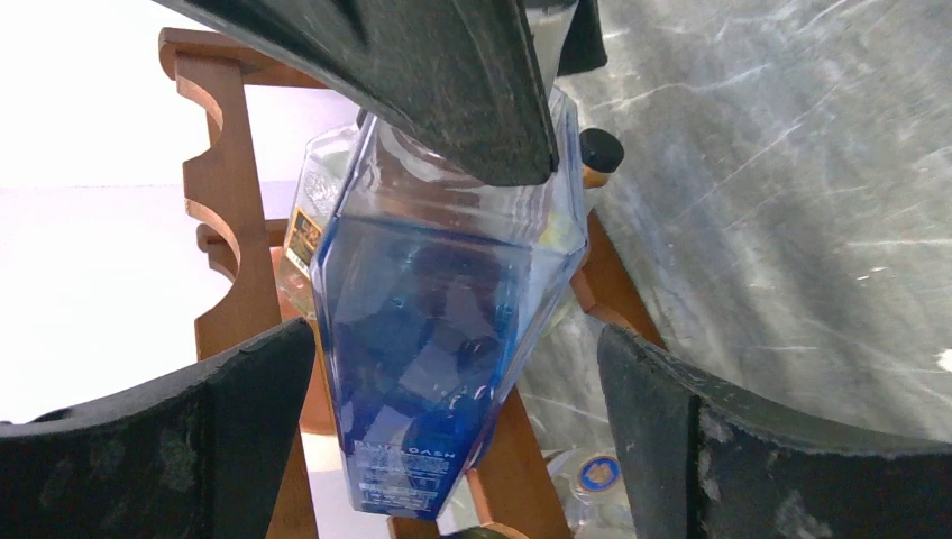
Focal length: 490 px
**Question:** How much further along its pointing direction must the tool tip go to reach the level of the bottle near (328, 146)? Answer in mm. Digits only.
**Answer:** 182

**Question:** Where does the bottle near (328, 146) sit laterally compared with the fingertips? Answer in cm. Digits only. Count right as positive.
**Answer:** -9.2

